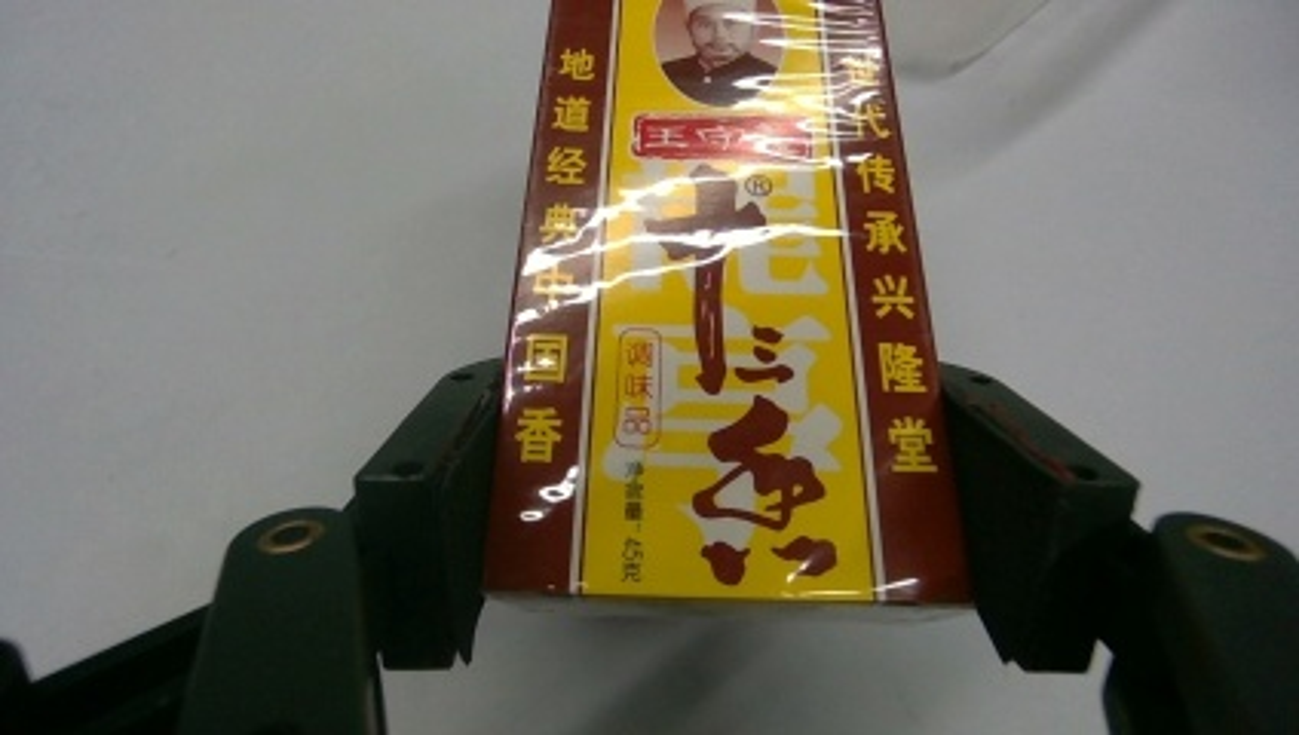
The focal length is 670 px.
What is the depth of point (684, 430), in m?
0.08
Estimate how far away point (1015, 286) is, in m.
0.17
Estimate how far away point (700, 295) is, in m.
0.09
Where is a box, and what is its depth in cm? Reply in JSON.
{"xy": [724, 467], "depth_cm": 7.7}
